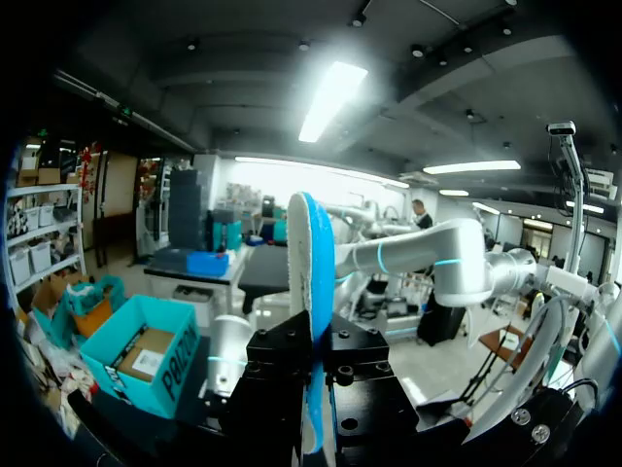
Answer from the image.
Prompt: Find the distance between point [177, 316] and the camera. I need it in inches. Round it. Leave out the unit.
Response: 23

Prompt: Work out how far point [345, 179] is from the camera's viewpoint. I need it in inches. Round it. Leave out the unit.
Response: 218

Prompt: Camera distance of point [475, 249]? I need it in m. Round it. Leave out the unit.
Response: 0.32

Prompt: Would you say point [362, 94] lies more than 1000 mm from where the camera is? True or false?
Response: True.

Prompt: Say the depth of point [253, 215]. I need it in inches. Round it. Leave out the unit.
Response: 208

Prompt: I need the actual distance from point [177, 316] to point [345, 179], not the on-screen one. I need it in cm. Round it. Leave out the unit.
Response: 548

